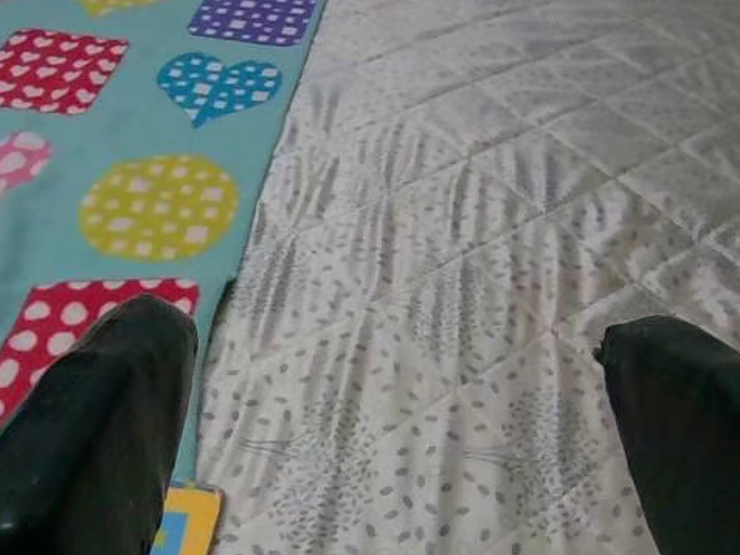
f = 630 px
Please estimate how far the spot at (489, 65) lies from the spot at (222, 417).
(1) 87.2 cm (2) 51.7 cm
2
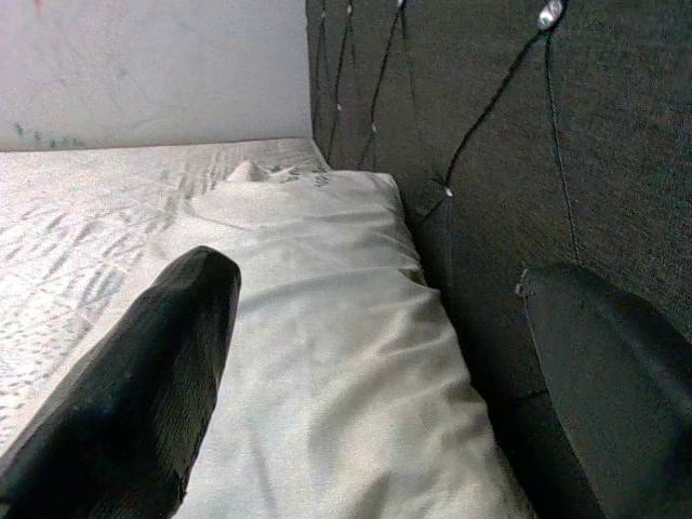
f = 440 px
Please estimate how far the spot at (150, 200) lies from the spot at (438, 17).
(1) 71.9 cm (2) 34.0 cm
1
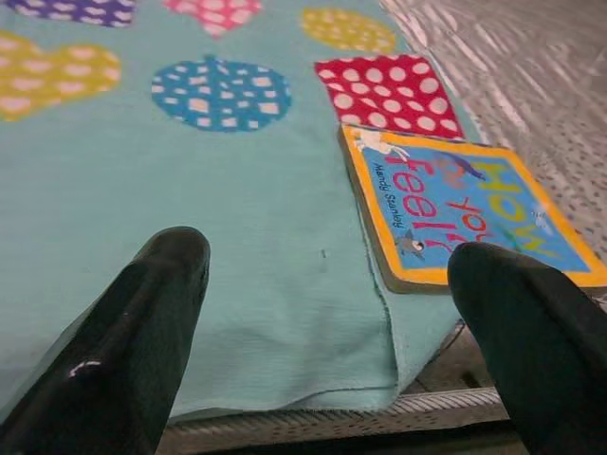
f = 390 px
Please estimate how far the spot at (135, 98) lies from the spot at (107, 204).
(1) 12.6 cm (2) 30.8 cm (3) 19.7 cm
1
